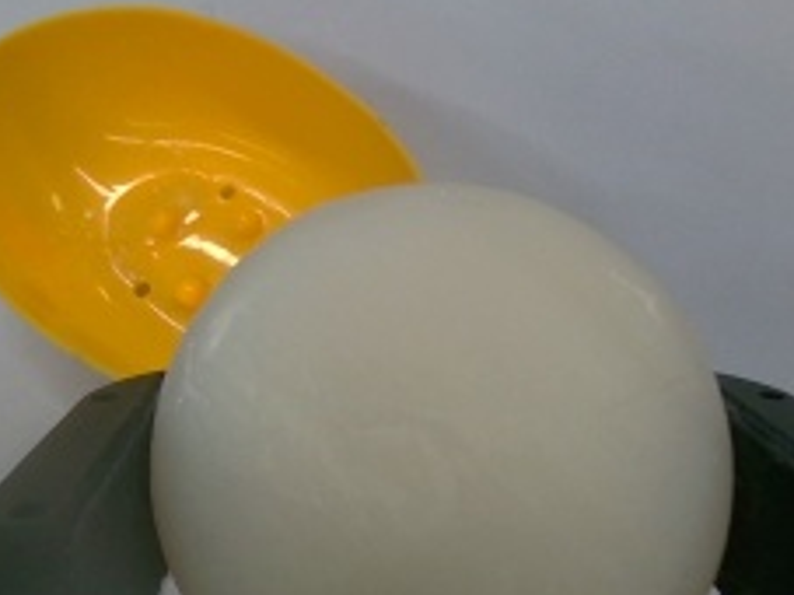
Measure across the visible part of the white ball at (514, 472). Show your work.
True size ≈ 6.1 cm
Edges: (155, 472), (729, 472)
Size in the image = 729 − 155 = 574 px
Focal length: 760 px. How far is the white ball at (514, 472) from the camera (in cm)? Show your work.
Depth = focal length × true size / size in the image = 760 × 6.1 / 574 = 8.1 cm
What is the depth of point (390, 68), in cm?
22.0
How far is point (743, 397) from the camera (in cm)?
8.9
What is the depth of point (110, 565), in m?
0.075
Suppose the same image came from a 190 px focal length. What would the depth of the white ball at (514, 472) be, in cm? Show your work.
Depth = focal length × true size / size in the image = 190 × 6.1 / 574 = 2.0 cm
